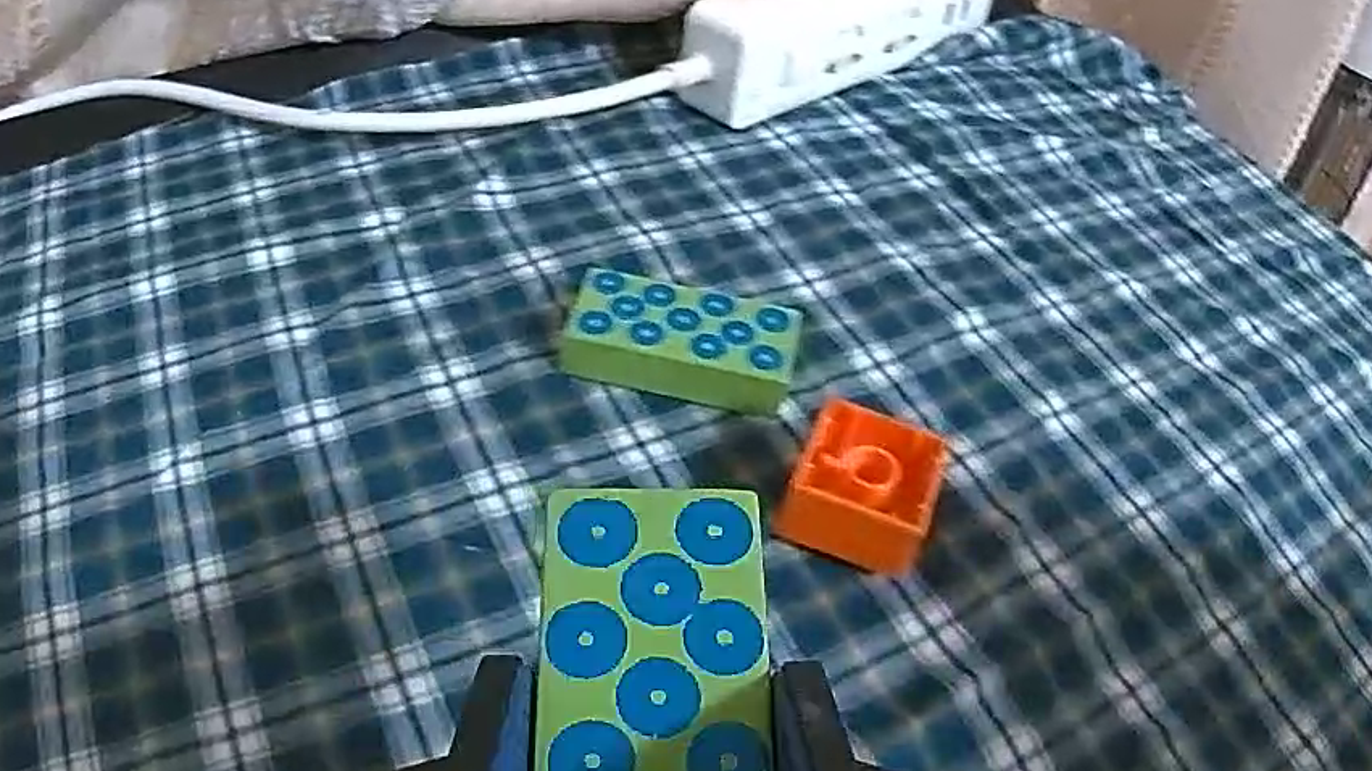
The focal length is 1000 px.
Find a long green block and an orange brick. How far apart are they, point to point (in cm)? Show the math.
Long green block: pixel (726, 349), depth ≈ 26.0 cm
Orange brick: pixel (861, 494), depth ≈ 22.4 cm
Difference in the image plane ≈ 4.6 cm
Depth difference = 26.0 − 22.4 = 3.6 cm
Distance = √(difference in the image plane² + depth difference²) = √(4.6² + 3.6²) = 5.8 cm
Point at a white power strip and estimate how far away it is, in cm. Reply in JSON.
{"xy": [781, 50], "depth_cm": 35.3}
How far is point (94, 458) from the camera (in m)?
0.234
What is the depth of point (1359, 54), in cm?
49.1
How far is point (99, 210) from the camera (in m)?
0.306
